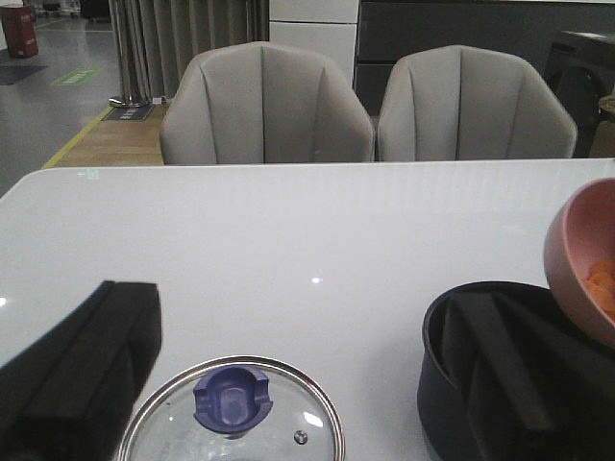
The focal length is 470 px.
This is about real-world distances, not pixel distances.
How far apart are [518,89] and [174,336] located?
1.036m

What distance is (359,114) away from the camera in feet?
3.580

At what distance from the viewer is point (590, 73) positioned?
1966mm

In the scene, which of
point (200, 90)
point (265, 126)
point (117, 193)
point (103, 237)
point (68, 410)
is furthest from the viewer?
point (265, 126)

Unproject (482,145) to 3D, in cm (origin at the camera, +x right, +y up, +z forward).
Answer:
(44.5, 16.2, 120.7)

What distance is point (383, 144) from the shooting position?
3.585ft

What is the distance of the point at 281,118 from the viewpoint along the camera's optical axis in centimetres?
114.5

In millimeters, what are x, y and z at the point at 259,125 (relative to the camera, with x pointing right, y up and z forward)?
(-118, 205, 1153)

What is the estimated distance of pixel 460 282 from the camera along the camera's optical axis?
0.578m

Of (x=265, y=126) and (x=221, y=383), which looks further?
(x=265, y=126)

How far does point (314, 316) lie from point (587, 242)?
274 mm

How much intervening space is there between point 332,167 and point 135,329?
823 millimetres

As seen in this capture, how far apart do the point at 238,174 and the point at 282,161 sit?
0.329 metres

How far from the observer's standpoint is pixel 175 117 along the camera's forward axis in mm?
1015

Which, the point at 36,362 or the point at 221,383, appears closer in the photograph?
the point at 36,362

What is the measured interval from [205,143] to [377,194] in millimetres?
471

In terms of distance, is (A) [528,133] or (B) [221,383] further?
(A) [528,133]

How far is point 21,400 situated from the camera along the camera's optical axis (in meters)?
0.067

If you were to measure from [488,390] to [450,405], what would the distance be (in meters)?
0.272

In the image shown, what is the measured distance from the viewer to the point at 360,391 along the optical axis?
1.389ft

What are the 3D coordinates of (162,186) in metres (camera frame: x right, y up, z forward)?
(-0.246, 0.038, 0.799)

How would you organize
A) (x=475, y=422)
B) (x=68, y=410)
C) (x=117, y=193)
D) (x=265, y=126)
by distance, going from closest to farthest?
1. (x=68, y=410)
2. (x=475, y=422)
3. (x=117, y=193)
4. (x=265, y=126)

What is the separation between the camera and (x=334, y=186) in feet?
2.690
